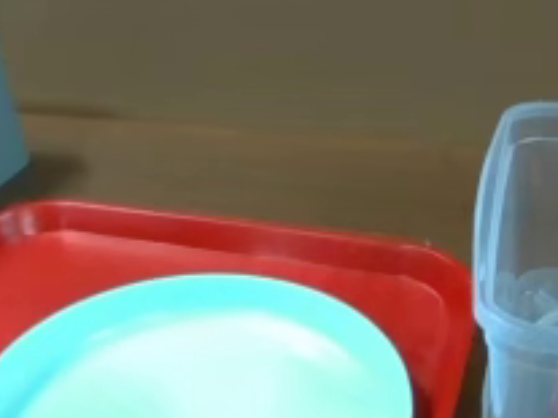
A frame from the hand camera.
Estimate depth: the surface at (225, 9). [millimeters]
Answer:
It's 636 millimeters away.
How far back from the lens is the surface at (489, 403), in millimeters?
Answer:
Somewhere near 295 millimeters.
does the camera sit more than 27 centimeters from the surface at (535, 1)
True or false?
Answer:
True.
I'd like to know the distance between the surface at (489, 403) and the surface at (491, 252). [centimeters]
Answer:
5.0 centimeters
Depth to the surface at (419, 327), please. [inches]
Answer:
I'd say 17.0 inches.
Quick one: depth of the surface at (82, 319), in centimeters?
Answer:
Estimated at 42.1 centimeters.
